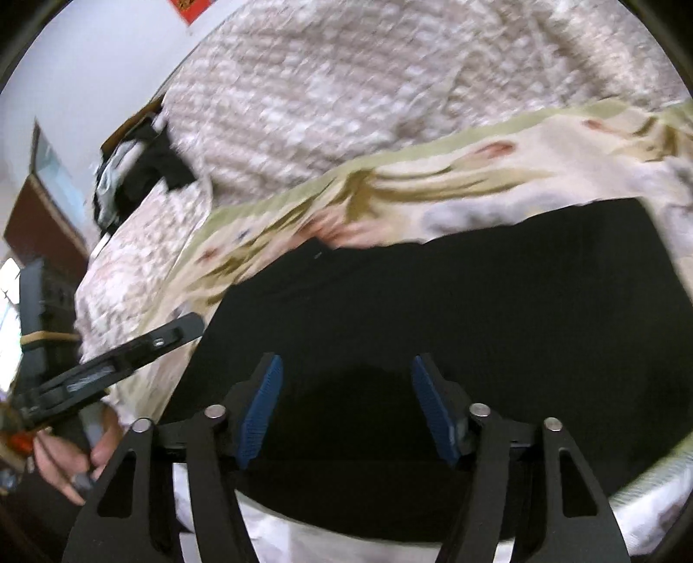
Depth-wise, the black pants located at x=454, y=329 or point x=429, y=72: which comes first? Should be the black pants located at x=454, y=329.
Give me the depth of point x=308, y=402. About 15.7 centimeters from the camera.
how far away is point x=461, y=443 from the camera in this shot Roughly 6.4 centimeters.
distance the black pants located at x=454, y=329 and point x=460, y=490 It comes to 8.7 centimeters.
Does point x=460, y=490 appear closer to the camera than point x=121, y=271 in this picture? Yes
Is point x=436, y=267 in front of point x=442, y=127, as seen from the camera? Yes
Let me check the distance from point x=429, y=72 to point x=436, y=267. About 36.7 centimeters.
